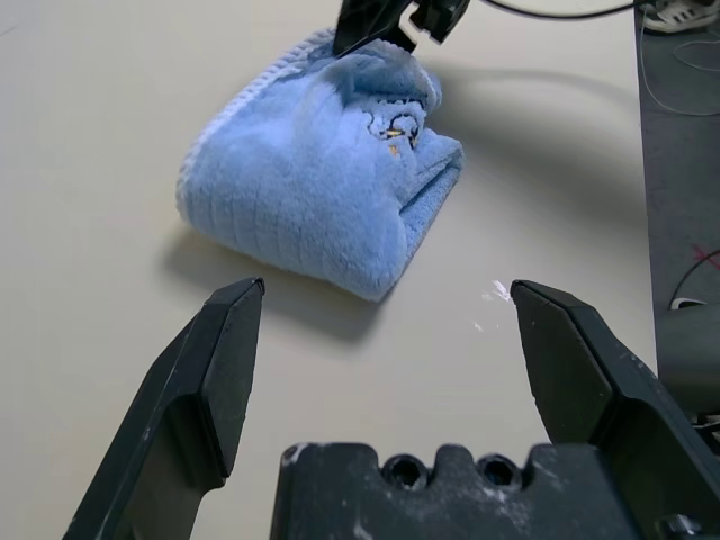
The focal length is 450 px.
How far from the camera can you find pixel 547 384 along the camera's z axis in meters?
0.104

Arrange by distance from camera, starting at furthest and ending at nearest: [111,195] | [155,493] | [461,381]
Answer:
1. [111,195]
2. [461,381]
3. [155,493]

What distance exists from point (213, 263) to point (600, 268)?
0.217 meters

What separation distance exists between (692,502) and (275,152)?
21.0cm

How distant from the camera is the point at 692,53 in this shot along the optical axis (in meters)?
1.488

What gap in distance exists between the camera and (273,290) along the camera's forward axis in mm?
241

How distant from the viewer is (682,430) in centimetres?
7.1

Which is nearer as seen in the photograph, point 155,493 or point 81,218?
point 155,493

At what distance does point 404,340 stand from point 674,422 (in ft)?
0.497

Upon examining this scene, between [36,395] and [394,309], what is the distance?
173mm

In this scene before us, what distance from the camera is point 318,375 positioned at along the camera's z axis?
0.693 feet

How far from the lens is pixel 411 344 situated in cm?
21.9

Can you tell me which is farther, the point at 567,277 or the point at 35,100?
the point at 35,100

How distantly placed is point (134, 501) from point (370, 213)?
7.01 inches

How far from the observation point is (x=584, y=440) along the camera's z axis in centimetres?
8.6

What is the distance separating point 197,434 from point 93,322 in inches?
7.14

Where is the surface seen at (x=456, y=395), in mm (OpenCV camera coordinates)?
(44, 56, 203)

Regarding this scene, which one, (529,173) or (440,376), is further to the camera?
(529,173)

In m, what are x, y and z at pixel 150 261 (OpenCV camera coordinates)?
(-0.119, -0.006, 0.251)

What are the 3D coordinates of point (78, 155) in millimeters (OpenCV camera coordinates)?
(-199, -82, 311)

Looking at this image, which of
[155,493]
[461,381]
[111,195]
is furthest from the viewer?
[111,195]

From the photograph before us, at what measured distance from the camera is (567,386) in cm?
9.4

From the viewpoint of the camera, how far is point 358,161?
232 millimetres
